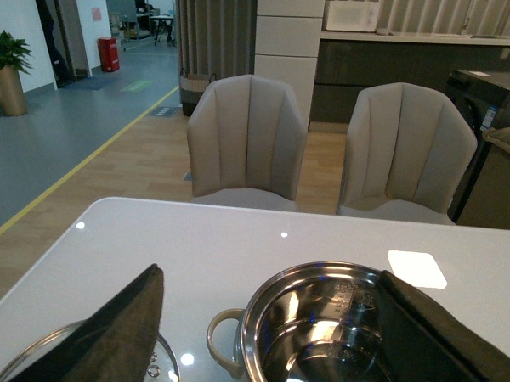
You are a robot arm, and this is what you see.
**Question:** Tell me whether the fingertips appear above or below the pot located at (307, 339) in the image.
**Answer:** Above

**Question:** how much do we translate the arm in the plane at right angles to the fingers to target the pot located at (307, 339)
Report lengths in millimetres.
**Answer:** 78 millimetres right, 285 millimetres down

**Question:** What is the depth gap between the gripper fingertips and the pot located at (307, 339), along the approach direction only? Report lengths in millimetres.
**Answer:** Approx. 205 millimetres

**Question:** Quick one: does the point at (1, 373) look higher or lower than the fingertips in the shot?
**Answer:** Lower

